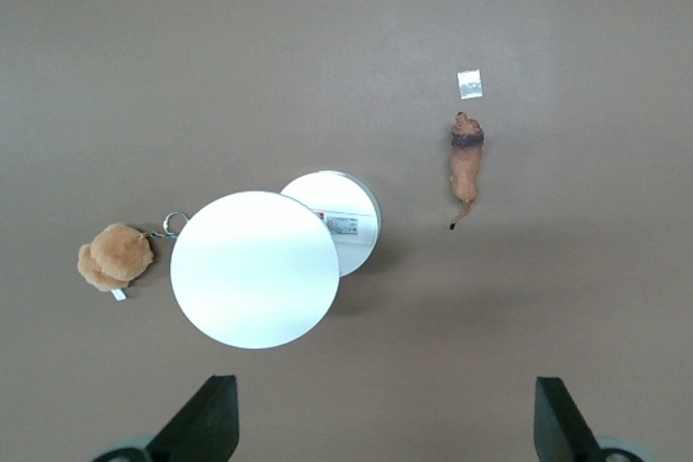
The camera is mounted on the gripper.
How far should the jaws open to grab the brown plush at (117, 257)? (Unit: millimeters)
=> Approximately 78 millimeters.
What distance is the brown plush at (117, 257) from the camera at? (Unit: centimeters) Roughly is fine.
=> About 55 centimeters.
